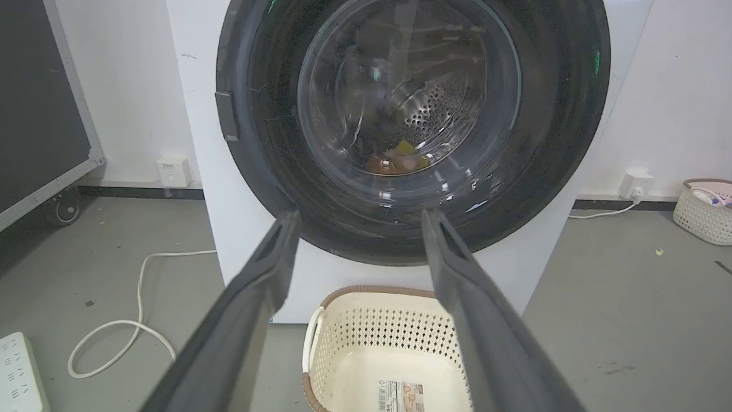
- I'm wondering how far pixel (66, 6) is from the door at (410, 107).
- 106.0 cm
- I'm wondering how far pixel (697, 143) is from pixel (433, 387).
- 132.6 cm
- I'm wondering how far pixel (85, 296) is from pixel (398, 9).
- 93.9 cm
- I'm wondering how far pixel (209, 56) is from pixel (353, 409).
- 60.0 cm
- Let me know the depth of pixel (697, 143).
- 106.6 cm
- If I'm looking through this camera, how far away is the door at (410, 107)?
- 46.6 cm
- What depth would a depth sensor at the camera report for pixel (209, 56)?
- 38.8 cm
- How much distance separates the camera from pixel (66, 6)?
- 79.9 cm
